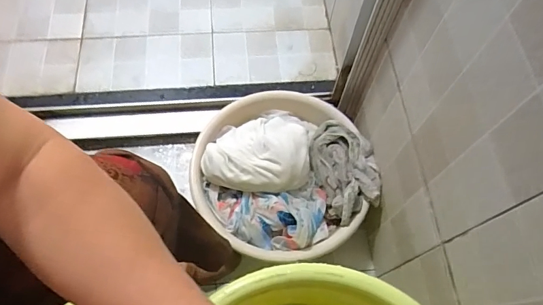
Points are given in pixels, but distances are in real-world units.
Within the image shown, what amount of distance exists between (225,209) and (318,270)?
0.284 meters

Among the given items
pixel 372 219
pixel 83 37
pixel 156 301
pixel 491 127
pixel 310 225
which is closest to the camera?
pixel 156 301

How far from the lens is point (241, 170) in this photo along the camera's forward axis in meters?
0.658

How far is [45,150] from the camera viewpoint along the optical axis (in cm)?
27.1

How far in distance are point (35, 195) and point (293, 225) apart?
455 mm

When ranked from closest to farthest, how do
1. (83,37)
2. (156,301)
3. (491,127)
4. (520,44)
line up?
1. (156,301)
2. (520,44)
3. (491,127)
4. (83,37)

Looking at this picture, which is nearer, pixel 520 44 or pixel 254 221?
pixel 520 44

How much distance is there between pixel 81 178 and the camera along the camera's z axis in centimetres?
27.9

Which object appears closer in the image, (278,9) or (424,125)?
(424,125)

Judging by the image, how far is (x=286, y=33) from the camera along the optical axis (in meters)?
0.963

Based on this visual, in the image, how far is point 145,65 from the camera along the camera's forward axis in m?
0.899

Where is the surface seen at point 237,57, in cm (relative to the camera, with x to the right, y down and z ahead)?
(-7.9, -22.3, 93.7)

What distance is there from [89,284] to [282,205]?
418 millimetres

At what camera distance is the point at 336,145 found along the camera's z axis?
2.382 feet

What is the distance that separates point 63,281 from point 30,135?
3.98 inches

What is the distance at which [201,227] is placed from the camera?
1.609ft

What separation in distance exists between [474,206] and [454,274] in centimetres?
9.8

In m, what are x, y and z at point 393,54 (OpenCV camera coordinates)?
(0.188, -0.152, 0.614)

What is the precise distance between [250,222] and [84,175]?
410mm

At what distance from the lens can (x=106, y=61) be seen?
0.910 meters

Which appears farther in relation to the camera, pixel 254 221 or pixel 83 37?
pixel 83 37

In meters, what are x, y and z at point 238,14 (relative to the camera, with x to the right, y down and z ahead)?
(-0.081, -0.337, 0.973)

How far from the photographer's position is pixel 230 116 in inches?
30.29
